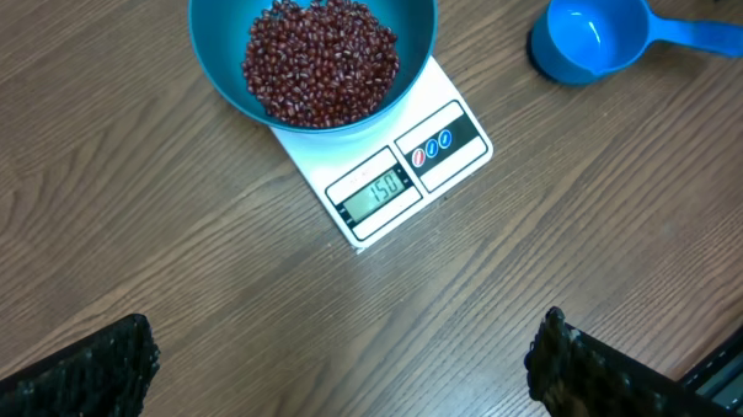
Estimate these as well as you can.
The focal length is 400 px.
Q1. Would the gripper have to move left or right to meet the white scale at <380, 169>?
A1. right

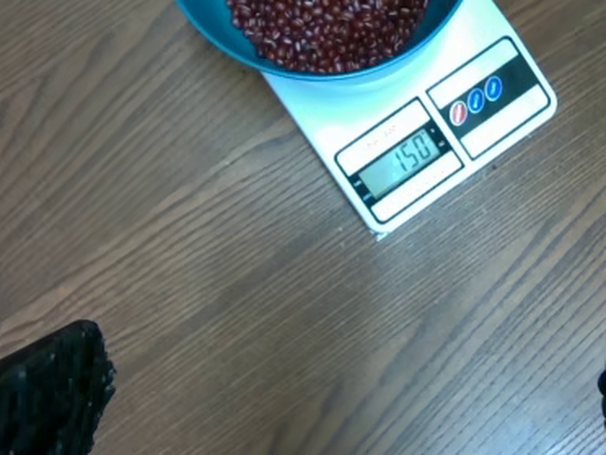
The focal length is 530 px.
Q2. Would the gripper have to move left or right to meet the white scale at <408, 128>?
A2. right

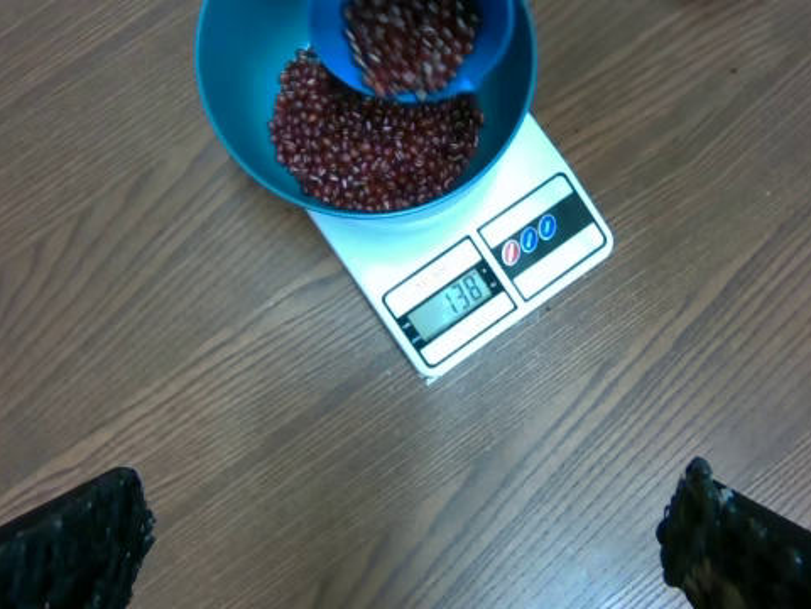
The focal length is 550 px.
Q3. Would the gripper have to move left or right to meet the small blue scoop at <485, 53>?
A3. right

